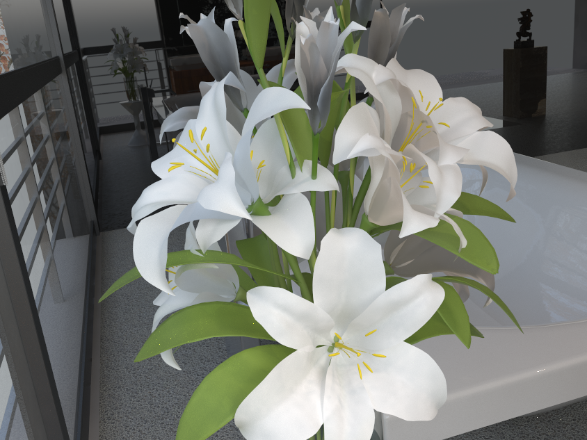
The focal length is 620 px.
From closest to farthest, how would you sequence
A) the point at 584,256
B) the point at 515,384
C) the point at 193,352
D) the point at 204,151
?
the point at 204,151 → the point at 515,384 → the point at 584,256 → the point at 193,352

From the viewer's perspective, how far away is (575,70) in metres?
4.59

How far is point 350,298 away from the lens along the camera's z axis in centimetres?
59

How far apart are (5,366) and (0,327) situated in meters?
1.06

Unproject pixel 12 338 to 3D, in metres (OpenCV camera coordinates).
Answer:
(-0.97, 0.41, 2.16)

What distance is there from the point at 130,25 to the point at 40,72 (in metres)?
1.33

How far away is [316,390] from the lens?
0.57 m

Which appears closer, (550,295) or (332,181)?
(332,181)

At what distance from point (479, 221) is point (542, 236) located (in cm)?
39

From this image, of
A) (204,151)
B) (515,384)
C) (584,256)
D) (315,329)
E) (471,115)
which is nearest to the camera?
(315,329)

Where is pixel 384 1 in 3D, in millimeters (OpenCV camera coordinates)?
(602, -1442, 4040)

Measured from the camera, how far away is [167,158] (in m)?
0.64

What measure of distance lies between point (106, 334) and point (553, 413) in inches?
67.5

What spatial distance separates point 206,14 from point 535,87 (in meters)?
2.46

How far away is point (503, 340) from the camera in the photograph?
1.21 m

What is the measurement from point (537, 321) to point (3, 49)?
4163mm

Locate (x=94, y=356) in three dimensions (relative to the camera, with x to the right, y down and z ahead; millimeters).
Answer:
(-758, 521, 2388)

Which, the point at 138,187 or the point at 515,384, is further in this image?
the point at 138,187

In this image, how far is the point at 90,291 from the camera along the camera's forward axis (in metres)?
2.79

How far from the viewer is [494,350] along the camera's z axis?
1.18 metres

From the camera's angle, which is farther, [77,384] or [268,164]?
[77,384]

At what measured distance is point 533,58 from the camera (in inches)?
176

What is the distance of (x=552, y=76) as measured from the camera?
14.9 feet
